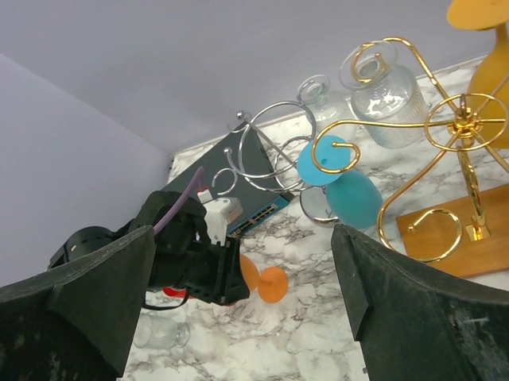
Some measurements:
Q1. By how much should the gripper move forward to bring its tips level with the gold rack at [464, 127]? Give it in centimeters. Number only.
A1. 11.5

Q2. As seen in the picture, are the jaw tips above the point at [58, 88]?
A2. no

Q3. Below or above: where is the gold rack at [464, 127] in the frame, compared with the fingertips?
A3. above

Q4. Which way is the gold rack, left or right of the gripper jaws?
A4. right

